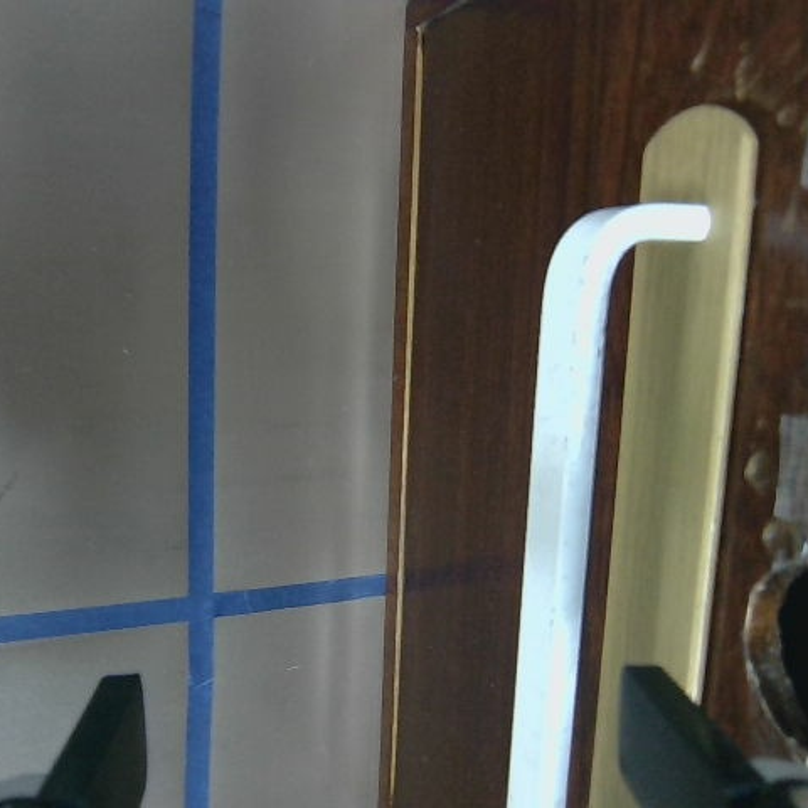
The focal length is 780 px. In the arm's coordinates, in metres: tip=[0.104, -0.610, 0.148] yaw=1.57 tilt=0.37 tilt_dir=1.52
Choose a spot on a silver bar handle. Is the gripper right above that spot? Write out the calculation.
Silver bar handle: at (561, 505)
Going straight down, the gripper lands at: (208, 511)
Error right in the image ≈ 0.041 m
Error up in the image ≈ 0.035 m
Image right, in the arm's axes = (cos(yaw), sin(yaw)) = (cos(1.57), sin(1.57)) = (0.001, 1.000)
Image up, in the arm's axes = (-sin(yaw), cos(yaw)) = (-1.000, 0.001)
Move = error right × image right + error up × image up = 0.041 × (0.001, 1.000) + 0.035 × (-1.000, 0.001) = (-0.035, 0.041) m
New position = tip + move = (0.104, -0.610) + (-0.035, 0.041) = (0.069, -0.569) m
Distance to move = √((-0.035)² + 0.041²) = 0.054 m
Lined up (within 0.02 m)? 0.054 ≥ 0.02, so no
